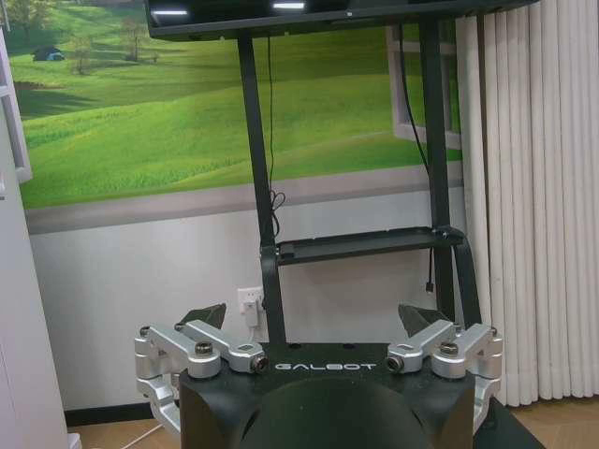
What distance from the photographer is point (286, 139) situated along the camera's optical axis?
45.86 inches

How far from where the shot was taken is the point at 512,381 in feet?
3.63

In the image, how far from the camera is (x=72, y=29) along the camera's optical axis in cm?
111.6

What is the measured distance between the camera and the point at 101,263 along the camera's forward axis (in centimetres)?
121.5

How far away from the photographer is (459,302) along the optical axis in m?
1.19

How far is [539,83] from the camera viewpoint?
1008mm

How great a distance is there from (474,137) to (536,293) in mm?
502

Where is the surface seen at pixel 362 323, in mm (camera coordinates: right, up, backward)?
(233, -326, -1248)

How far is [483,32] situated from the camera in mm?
1009

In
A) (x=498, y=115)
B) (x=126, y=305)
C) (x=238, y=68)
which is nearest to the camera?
(x=498, y=115)

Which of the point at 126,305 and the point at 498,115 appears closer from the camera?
the point at 498,115

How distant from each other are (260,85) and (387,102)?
0.40 metres

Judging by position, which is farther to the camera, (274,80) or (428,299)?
(428,299)

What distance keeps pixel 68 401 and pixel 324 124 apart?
1.29 m

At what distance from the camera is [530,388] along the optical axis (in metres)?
1.11

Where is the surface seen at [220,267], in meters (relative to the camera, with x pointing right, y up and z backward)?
(-0.245, -0.134, -1.219)

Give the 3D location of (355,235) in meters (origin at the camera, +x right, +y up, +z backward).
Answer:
(0.190, -0.024, -1.148)

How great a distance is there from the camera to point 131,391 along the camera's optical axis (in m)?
1.25

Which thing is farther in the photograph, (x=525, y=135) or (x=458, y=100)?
(x=458, y=100)

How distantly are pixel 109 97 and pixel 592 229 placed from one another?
1512 millimetres

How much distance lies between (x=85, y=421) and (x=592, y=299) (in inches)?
66.85

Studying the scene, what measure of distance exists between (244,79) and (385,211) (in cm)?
59.5

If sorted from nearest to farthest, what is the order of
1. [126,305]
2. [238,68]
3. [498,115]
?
[498,115], [238,68], [126,305]
